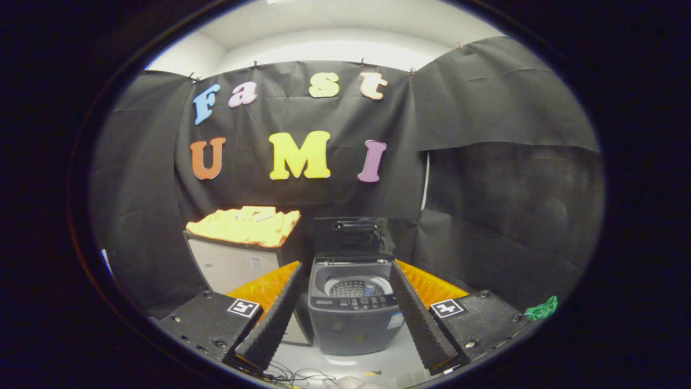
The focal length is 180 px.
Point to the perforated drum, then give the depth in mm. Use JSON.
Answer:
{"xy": [359, 286], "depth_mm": 755}

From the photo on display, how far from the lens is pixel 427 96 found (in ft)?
2.744

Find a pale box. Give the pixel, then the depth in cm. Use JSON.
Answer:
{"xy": [229, 265], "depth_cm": 44.9}

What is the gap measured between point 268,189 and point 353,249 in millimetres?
652

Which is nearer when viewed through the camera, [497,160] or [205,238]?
[205,238]

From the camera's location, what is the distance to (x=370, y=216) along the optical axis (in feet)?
3.868

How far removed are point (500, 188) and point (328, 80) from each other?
1.204m

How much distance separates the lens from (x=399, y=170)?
1094mm

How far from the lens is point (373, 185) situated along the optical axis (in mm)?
1144

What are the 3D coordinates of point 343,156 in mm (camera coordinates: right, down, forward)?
(-39, -311, 1032)

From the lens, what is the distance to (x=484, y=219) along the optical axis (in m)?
0.657

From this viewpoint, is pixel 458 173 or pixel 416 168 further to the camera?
pixel 416 168

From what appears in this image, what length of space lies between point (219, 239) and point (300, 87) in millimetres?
1074

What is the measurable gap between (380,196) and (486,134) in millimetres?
785

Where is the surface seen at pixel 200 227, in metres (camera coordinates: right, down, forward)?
(-0.523, 0.105, 0.448)

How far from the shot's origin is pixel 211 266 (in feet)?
1.482

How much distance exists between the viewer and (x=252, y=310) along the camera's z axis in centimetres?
6.5

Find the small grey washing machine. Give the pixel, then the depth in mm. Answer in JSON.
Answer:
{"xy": [353, 319], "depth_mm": 500}

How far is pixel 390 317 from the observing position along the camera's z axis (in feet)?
1.708

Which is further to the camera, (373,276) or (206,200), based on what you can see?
(206,200)
